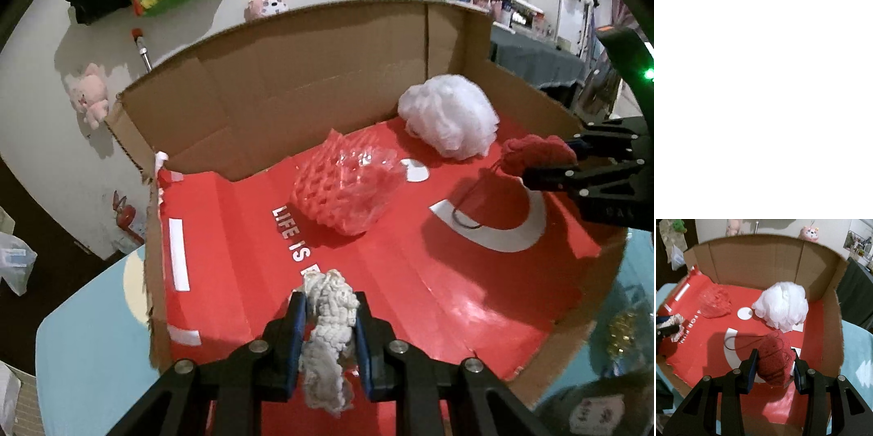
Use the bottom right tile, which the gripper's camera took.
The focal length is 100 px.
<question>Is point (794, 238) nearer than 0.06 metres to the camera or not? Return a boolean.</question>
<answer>false</answer>
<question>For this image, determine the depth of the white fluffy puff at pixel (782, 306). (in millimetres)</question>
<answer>146</answer>
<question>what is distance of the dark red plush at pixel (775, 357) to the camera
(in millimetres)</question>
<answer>90</answer>
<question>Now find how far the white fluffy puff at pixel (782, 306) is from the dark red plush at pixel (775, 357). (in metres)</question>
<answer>0.082</answer>
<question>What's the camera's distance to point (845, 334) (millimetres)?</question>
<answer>183</answer>
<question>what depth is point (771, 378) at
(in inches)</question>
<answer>3.4</answer>
